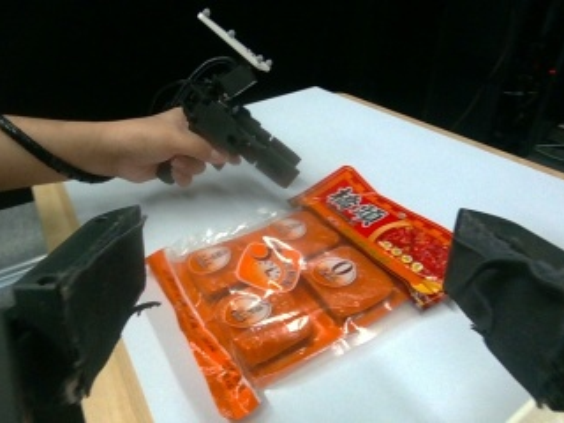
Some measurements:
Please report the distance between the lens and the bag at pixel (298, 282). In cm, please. 31.2
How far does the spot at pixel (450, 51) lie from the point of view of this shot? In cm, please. 149.6
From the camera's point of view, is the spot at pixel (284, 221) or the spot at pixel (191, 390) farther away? spot at pixel (284, 221)
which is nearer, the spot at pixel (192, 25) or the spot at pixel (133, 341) spot at pixel (133, 341)
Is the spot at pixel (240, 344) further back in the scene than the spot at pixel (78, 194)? No
